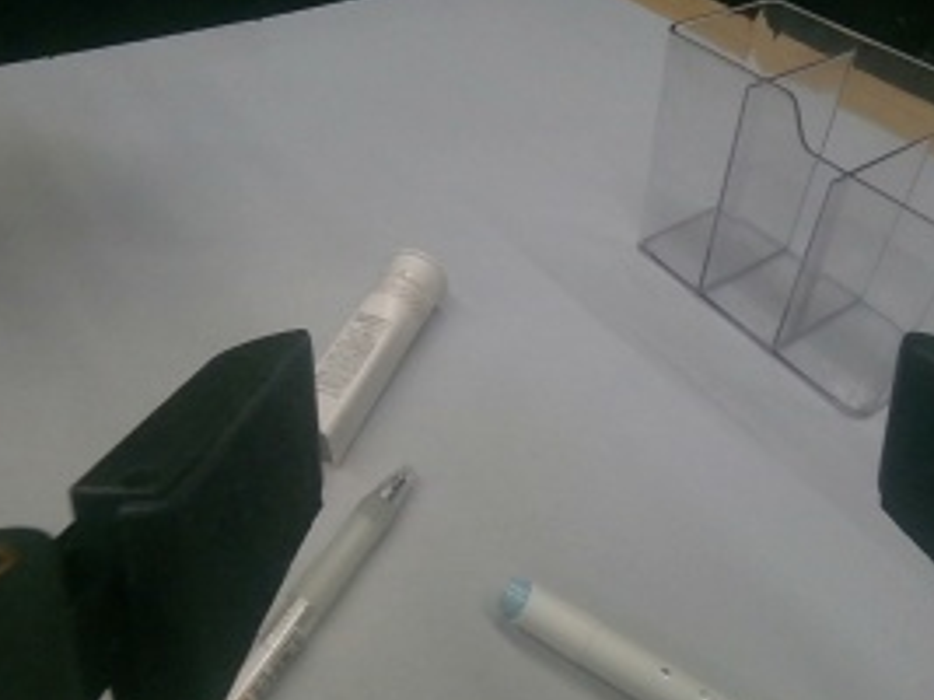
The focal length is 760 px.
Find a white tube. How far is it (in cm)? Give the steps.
Pixel: (365, 351)
Edge pixels: (339, 336), (393, 369)
Size in the image = sqrt((393 - 339)**2 + (369 - 336)**2) = 63 px
Physical size ~ 2.2 cm
Depth = focal length * physical size / size in the image = 760 * 2.2 / 63 = 26.5 cm
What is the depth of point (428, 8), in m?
0.542
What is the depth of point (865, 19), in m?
1.508
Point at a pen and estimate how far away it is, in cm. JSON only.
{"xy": [292, 621], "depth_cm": 21.1}
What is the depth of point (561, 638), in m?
0.208
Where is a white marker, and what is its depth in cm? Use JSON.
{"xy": [571, 631], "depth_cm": 20.9}
